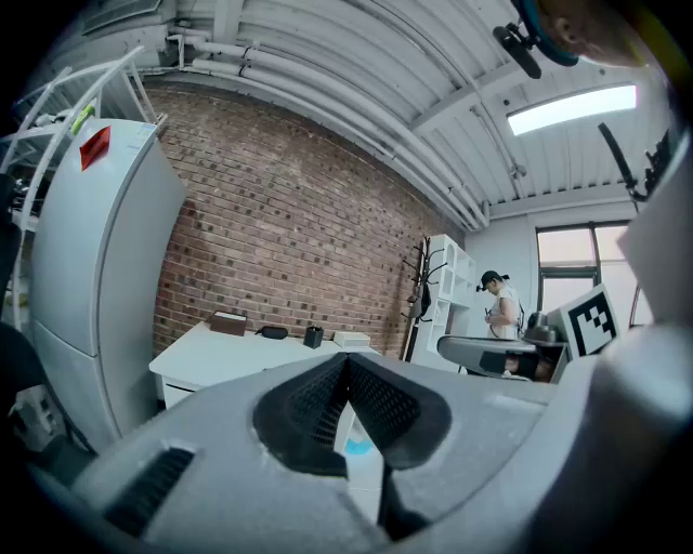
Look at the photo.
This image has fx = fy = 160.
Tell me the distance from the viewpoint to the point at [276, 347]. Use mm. 836
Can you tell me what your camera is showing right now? A wide, fisheye view past black gripper fingers shows a room with a brick wall, a tall pale refrigerator, a white desk with a few small items on it, white shelving, and a person in a dark cap near a window.
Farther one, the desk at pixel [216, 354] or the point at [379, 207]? point at [379, 207]
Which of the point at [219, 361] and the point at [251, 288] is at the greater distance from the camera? point at [251, 288]
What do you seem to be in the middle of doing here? Possibly handling a small item
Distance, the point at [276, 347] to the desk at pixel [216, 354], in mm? 339
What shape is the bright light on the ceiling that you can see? It is a long, narrow rectangle.
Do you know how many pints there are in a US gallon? There are eight pints in a US gallon.
